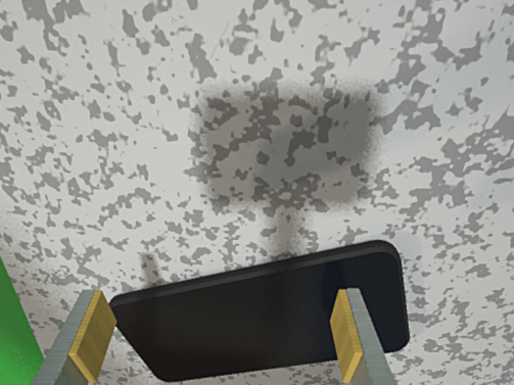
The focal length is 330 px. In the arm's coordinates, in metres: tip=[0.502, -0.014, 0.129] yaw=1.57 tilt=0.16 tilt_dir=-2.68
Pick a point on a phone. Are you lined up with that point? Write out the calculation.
Phone: at (263, 314)
Going straight down, the gripper lands at: (235, 236)
Offset right in the picture ≈ 0.014 m
Offset up in the picture ≈ -0.043 m
Picture right, in the arm's axes = (cos(yaw), sin(yaw)) = (cos(1.57), sin(1.57)) = (0.001, 1.000)
Picture up, in the arm's axes = (-sin(yaw), cos(yaw)) = (-1.000, 0.001)
Move = offset right * picture right + offset up * picture up = 0.014 * (0.001, 1.000) + (-0.043) * (-1.000, 0.001) = (0.043, 0.014) m
New position = tip + move = (0.502, -0.014) + (0.043, 0.014) = (0.545, 0.000) m
Length of the move = sqrt(0.043^2 + 0.014^2) = 0.045 m
Lined up (within 0.02 m)? 0.045 >= 0.02, so no
